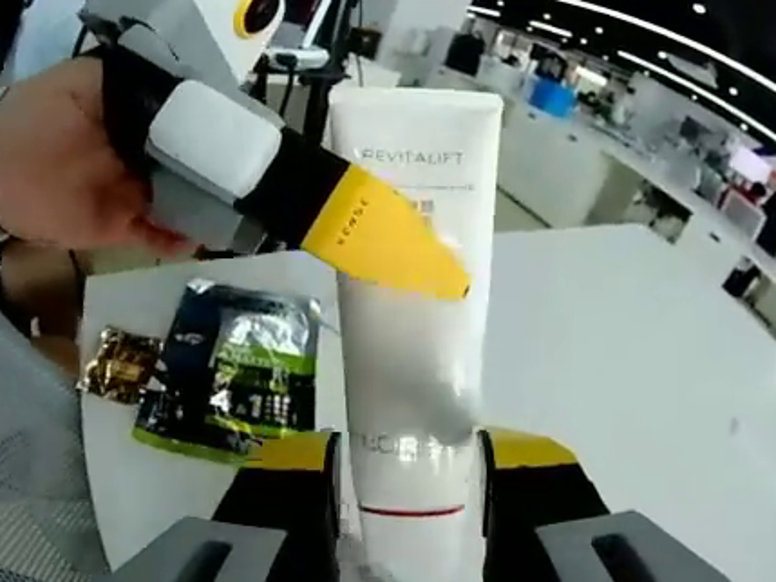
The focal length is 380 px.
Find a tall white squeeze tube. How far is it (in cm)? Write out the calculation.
Position in the image: (413, 349)
Edge pixels: (341, 338), (482, 346)
Size in pixels = √((482 − 341)² + (346 − 338)²) = 141 px
Actual size ≈ 4.1 cm
Distance = focal length × actual size / size in pixels = 380 × 4.1 / 141 = 11.0 cm
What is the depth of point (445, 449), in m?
0.110
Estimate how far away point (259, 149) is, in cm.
8.3
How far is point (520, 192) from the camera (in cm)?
277.7
